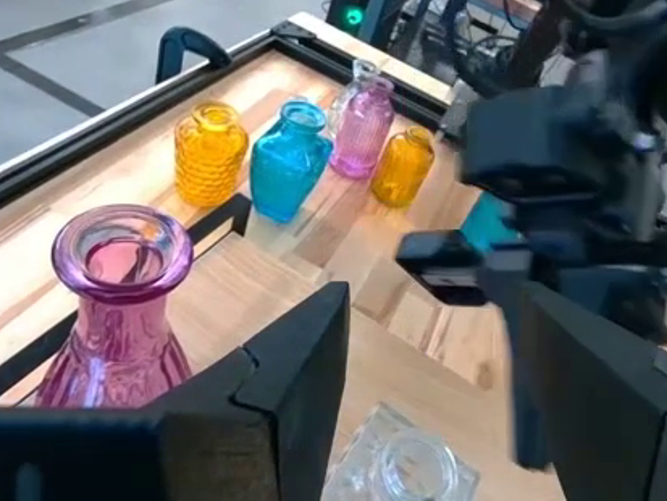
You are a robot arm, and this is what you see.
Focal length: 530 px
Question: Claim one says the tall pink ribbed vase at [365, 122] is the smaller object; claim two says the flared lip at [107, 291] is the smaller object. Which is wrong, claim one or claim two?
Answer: claim one

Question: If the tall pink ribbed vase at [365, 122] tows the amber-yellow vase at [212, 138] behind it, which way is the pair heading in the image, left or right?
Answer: right

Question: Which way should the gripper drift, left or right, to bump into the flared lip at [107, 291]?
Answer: left

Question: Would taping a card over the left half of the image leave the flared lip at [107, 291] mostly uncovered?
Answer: no

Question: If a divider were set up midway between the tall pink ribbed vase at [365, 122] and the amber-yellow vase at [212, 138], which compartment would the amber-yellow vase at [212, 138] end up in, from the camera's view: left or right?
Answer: left

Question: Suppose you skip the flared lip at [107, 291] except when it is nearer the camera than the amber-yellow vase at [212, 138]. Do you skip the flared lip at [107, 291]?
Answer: no

